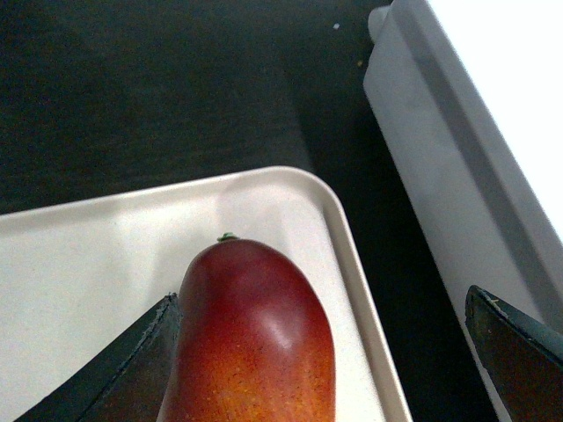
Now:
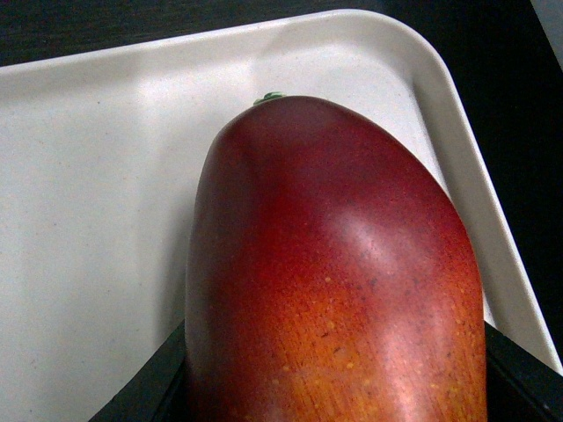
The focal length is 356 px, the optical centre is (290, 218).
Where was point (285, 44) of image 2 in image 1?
[240, 186]
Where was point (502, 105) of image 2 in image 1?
[386, 225]
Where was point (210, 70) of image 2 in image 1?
[190, 201]
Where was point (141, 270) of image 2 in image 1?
hidden
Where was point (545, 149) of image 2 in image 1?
[414, 256]
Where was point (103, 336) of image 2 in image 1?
hidden
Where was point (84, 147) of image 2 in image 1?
[103, 250]
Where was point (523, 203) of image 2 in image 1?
[397, 294]
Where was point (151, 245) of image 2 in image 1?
hidden
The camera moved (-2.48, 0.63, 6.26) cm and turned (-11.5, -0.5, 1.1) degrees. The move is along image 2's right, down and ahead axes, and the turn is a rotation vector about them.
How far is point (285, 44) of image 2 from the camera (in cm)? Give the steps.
Match in image 1: (240, 186)
Lens distortion: small
Corrected for the turn = (240, 186) rotated by (11.5, 0.5, -1.1) degrees = (240, 113)
Disparity in y = 113 - 44 = 69 px
Pixels from centre = 113 - 218 = -105 px
Depth = (focal length · move down - pixels from centre · move ahead) / disparity = (356 · 0.63 - (-105) · 6.26) / 69 = (224.28 - (-657.3)) / 69 = 881.58 / 69 = 12.8 cm
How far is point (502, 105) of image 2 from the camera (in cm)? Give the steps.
Match in image 1: (386, 225)
Lens distortion: small
Corrected for the turn = (386, 225) rotated by (11.5, 0.5, -1.1) degrees = (390, 151)
Disparity in x = 390 - 502 = -112 px
Pixels from centre = 390 - 290 = 100 px
Depth = (focal length · move right - pixels from centre · move ahead) / disparity = (356 · (-2.48) - 100 · 6.26) / (-112) = (-882.88 - 626) / (-112) = -1508.88 / (-112) = 13.5 cm
